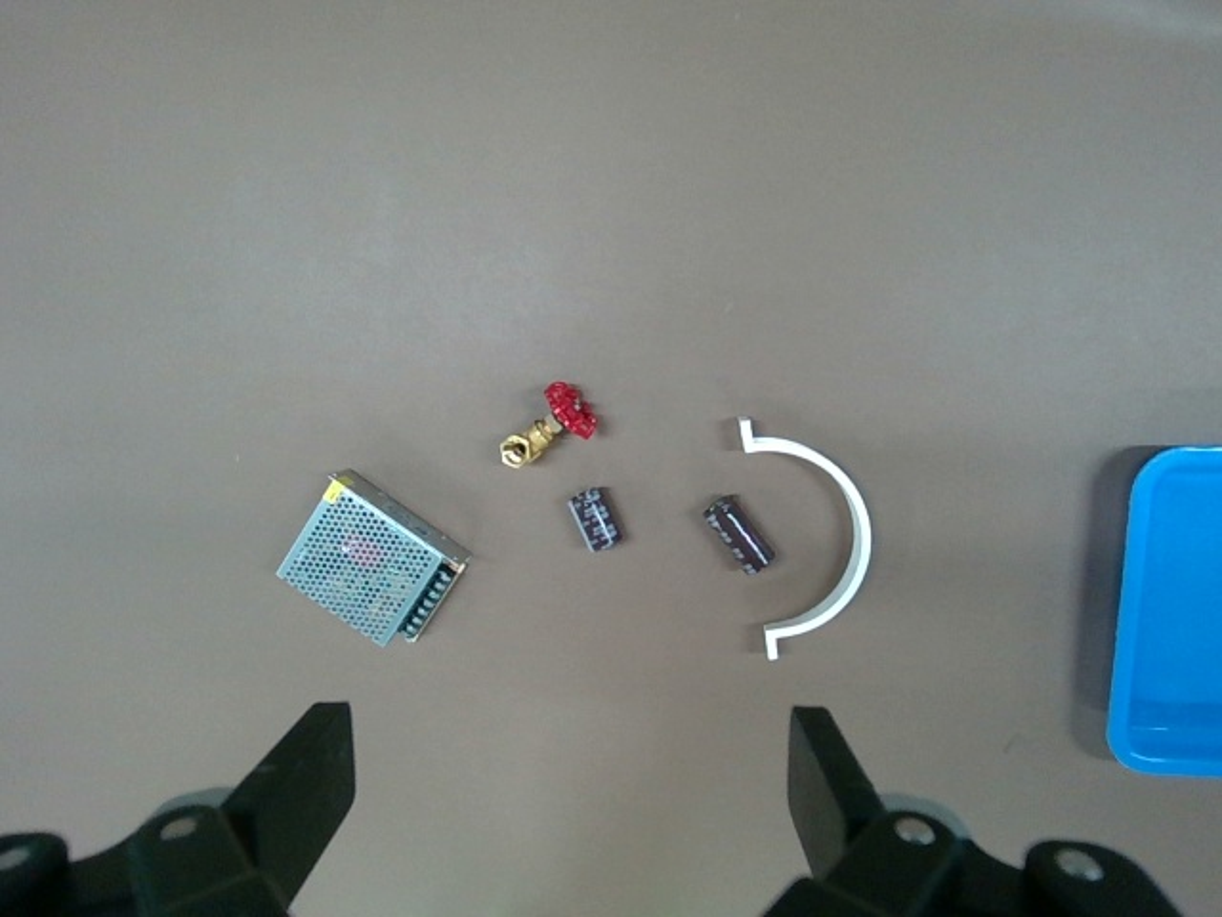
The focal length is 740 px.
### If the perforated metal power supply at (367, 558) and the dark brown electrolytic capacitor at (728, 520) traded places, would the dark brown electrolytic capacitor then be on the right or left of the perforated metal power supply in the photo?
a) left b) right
a)

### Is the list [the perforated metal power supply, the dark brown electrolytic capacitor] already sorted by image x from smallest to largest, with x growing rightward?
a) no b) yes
b)

